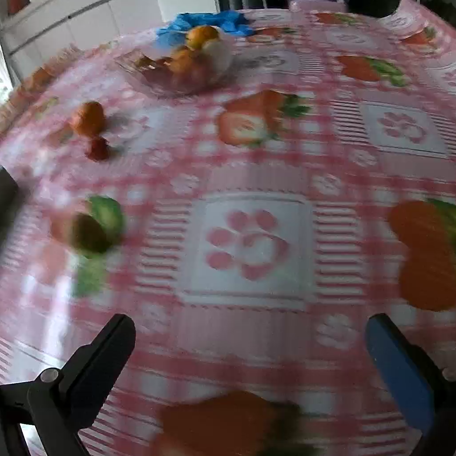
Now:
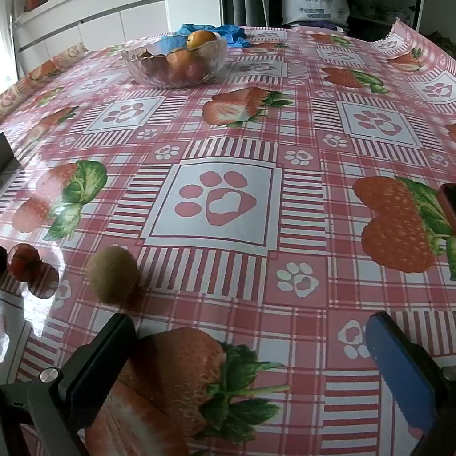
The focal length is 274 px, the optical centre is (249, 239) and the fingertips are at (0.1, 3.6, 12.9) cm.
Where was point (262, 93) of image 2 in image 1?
[277, 98]
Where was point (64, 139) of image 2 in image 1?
[70, 167]
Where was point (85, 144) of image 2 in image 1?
[94, 174]
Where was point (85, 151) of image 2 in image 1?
[95, 183]
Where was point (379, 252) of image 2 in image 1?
[414, 293]
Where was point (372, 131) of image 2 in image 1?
[398, 139]
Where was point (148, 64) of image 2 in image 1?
[149, 73]
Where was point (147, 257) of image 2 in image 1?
[187, 318]
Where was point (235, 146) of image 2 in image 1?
[258, 175]
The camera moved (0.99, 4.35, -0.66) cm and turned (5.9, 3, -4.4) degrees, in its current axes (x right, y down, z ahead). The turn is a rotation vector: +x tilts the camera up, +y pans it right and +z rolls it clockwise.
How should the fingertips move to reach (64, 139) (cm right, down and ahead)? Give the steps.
In image 1: (70, 167)
Lens distortion: too large to triangulate
Depth: about 22.9 cm
Right of the camera: about -19.6 cm
Down from the camera: about -10.6 cm
Offset = (right, down, depth) - fingertips = (-19.6, -10.6, 22.9) - (0.1, 3.6, 12.9) = (-19.7, -14.2, 10.0) cm
Between the fingers? no
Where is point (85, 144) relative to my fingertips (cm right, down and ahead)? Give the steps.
In image 1: (94, 174)
Lens distortion: too large to triangulate
Depth: about 21.6 cm
Right of the camera: about -15.6 cm
Down from the camera: about -9.0 cm
Offset = (right, down, depth) - fingertips = (-15.6, -9.0, 21.6) - (0.1, 3.6, 12.9) = (-15.7, -12.6, 8.7) cm
Between the fingers? no
